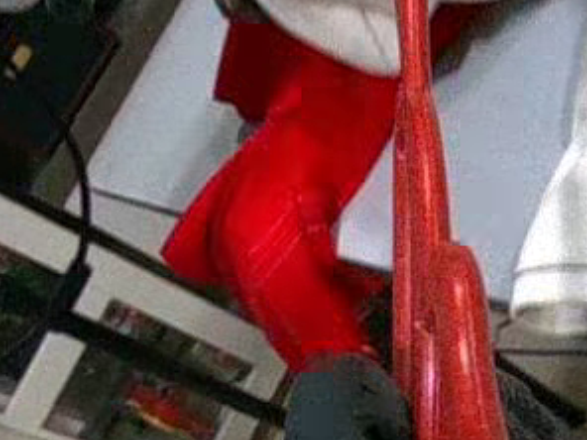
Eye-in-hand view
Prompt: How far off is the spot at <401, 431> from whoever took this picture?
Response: About 7.7 centimetres

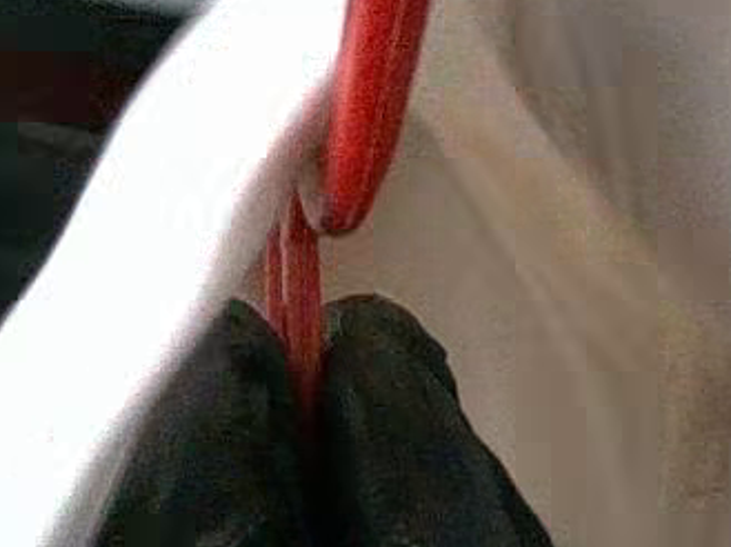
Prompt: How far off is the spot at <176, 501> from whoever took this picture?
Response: About 6.5 centimetres

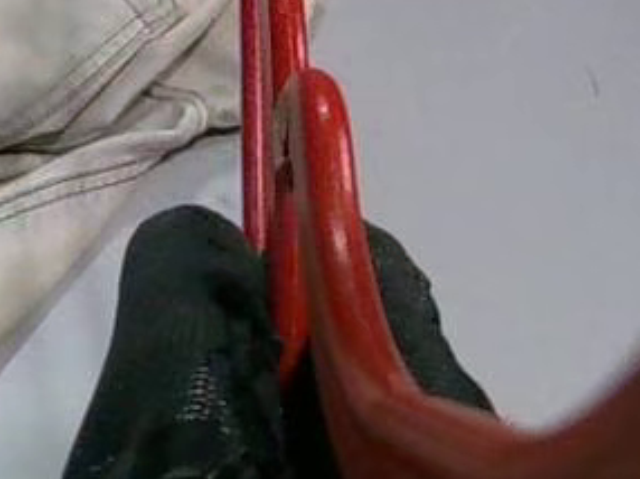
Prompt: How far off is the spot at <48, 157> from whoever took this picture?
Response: About 32.3 centimetres

